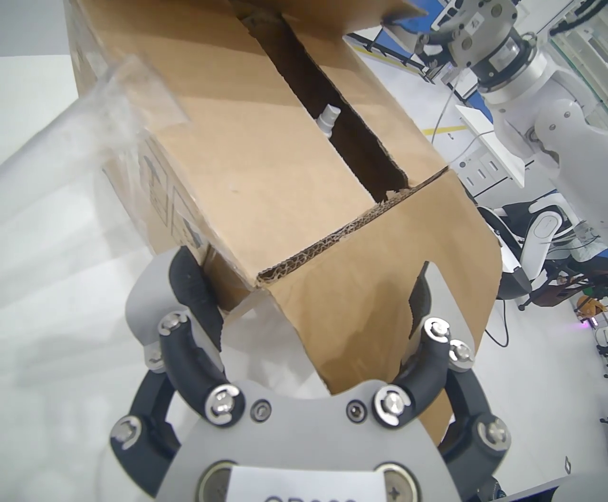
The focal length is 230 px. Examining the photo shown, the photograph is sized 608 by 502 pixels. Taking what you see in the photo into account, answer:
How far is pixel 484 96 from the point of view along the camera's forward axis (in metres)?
0.267

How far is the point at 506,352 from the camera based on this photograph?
1.715 m

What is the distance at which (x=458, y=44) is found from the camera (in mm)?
228

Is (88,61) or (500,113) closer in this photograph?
(88,61)

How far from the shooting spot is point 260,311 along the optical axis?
0.251m

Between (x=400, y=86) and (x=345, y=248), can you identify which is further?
(x=400, y=86)

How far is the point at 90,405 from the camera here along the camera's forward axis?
15.9cm

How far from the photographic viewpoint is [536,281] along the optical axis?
1995mm

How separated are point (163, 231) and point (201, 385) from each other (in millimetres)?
123

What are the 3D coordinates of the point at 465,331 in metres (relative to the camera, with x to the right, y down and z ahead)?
(0.059, 0.030, 0.083)

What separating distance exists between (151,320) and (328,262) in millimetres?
76

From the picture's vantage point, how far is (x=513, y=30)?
0.210 meters

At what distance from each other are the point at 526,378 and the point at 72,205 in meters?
2.730

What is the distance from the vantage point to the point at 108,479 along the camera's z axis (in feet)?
0.480

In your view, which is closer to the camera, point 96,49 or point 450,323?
point 450,323

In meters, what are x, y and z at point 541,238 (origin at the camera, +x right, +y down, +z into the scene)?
(1.479, -0.079, 1.358)

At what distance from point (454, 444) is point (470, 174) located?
3.151m
